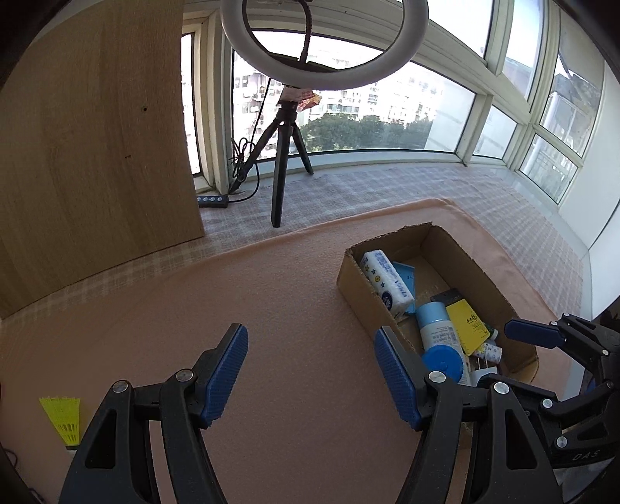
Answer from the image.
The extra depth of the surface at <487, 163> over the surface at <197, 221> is 578 mm.
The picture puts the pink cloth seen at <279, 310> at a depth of 274 mm.
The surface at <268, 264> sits 318 mm from the camera.
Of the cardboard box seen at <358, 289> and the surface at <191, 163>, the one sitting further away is the surface at <191, 163>.
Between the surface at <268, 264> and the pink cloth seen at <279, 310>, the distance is 73 mm.
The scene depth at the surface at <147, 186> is 253 mm.
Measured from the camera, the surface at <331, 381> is 225 mm away.
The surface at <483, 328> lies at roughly 245 mm from the camera.
